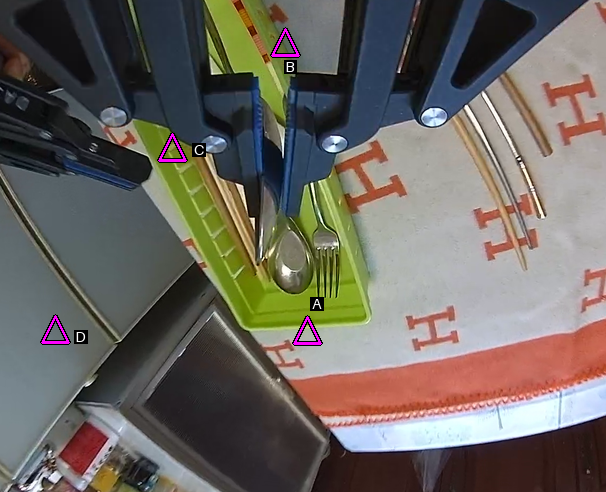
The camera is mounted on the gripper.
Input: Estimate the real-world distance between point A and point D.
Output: 42.7 centimetres
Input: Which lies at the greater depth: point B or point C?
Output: point C
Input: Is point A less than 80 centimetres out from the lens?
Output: yep
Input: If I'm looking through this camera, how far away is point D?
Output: 41.2 centimetres
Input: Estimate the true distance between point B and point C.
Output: 11.7 centimetres
